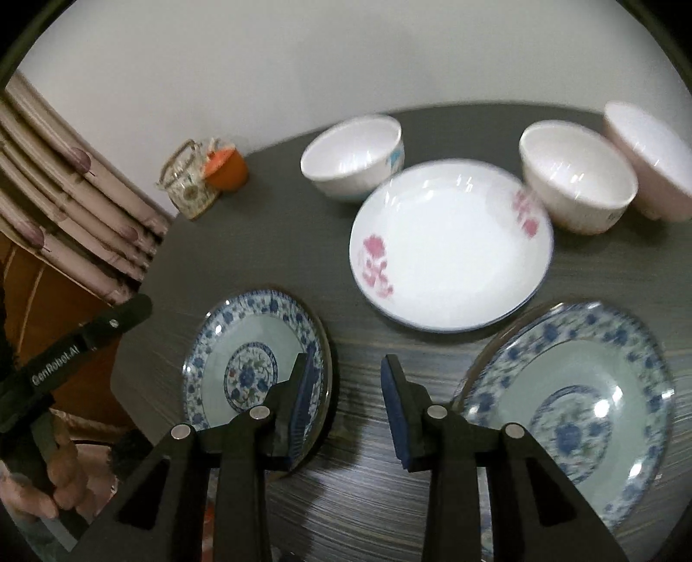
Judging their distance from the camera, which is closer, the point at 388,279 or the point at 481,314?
the point at 481,314

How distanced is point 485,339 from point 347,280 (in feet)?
0.451

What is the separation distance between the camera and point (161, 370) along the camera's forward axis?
320 millimetres

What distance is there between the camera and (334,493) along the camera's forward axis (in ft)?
0.551

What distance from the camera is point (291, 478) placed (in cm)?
18.6

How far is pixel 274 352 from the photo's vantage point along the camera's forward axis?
0.785ft

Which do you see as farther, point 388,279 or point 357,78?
point 357,78

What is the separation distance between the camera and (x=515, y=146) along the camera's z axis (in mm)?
246

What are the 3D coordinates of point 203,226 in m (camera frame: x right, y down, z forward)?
(-0.283, -0.133, 0.451)

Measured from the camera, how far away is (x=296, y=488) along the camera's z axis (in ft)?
0.592

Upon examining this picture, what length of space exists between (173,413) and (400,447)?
338 millimetres

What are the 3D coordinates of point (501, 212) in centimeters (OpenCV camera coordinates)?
(14.0, -7.6, 20.7)

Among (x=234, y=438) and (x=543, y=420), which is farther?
(x=543, y=420)

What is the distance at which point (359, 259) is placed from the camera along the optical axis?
230mm

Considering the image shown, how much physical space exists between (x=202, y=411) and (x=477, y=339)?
0.278 m

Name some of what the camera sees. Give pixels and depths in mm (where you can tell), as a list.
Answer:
- white flowered plate [450,246]: 222 mm
- pink bowl [649,159]

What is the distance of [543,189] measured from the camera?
154mm

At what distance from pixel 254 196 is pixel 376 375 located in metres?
0.359
